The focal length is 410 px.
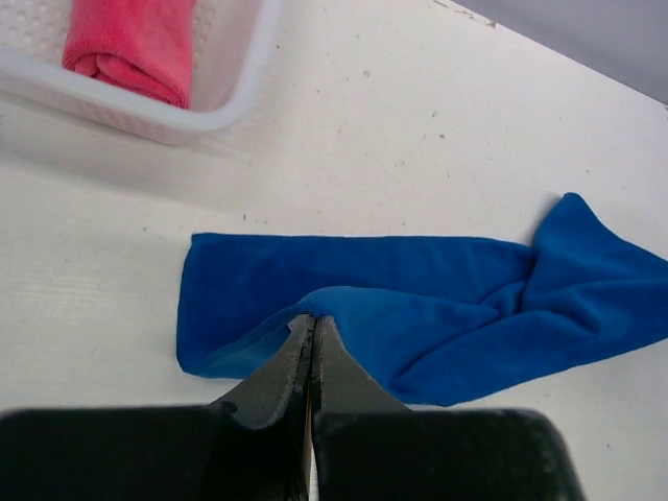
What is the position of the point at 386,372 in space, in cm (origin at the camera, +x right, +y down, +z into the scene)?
(4.0, 10.3, 35.6)

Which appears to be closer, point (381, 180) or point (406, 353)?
point (406, 353)

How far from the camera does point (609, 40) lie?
600 millimetres

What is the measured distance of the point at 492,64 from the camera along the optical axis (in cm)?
52.6

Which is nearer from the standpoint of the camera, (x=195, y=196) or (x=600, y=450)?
(x=195, y=196)

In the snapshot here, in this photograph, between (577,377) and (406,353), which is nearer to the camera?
(406,353)

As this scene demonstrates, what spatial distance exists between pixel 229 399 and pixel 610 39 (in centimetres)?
75.3

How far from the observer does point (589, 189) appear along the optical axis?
0.547 meters

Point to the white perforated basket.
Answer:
(234,104)

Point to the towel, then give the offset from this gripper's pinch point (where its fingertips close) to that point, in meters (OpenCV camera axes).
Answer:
(438,303), offset (0.102, 0.023, 0.243)

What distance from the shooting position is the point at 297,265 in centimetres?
35.0

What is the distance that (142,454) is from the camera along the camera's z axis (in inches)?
1.23

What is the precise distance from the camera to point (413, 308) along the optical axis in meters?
0.380

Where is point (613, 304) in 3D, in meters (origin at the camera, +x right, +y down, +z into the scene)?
(0.289, 0.053, 0.427)

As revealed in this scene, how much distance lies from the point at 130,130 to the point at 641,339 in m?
0.531

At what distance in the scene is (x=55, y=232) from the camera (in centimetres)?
28.5

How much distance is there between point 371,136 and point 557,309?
26.8 centimetres

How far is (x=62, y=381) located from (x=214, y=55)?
286 mm

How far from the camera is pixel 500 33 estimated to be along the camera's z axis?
548mm
